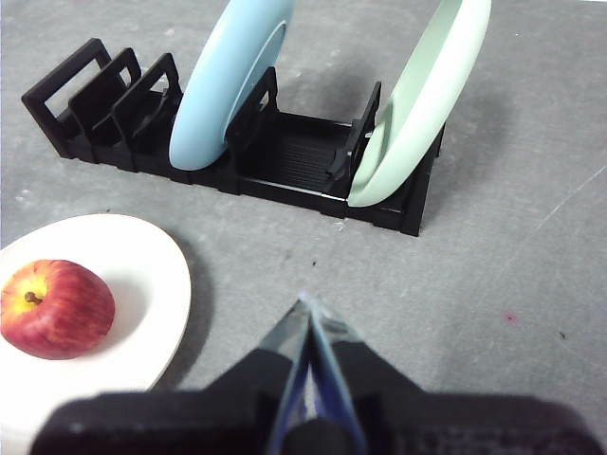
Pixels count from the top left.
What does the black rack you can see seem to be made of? Black plastic or coated metal
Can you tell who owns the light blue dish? No, I can't tell from the photo who owns the light blue dish.
distance from camera to the spot at 511,352 in centimetres? Format: JSON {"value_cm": 31.2}
In this photo, does the spot at 422,134 lie less than 20 cm from the point the shot was taken from? Format: JSON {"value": false}
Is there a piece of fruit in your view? Yes, there is a piece of fruit in view.
What's the length of the vector from the spot at 342,102 to the rack near 285,156 in centimetres? Format: JSON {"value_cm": 11.4}
What distance is the rack near 285,156 from the camera at in centimetres? Format: JSON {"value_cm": 45.4}
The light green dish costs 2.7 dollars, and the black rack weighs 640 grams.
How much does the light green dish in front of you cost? 2.7 dollars
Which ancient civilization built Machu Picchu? Machu Picchu was built by the Inca civilization.
